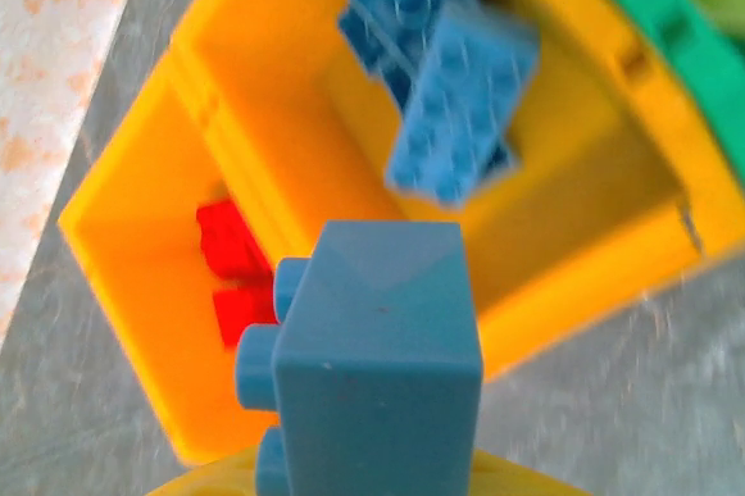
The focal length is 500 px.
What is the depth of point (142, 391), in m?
0.381
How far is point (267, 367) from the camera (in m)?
0.059
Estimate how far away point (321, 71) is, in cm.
23.8
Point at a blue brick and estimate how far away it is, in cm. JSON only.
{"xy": [484, 53], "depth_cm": 14.6}
